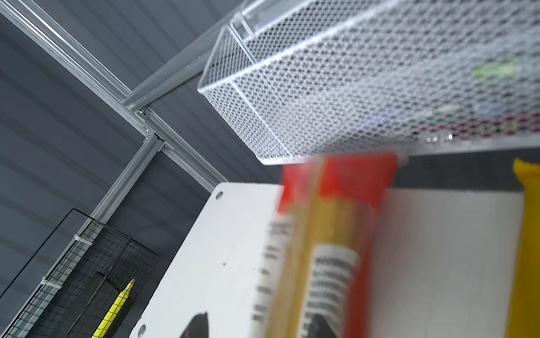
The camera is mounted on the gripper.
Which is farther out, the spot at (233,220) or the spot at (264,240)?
spot at (233,220)
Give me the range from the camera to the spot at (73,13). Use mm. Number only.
462
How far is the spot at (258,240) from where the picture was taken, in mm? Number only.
240
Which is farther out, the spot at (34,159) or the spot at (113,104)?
spot at (113,104)
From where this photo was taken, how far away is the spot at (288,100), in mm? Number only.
208
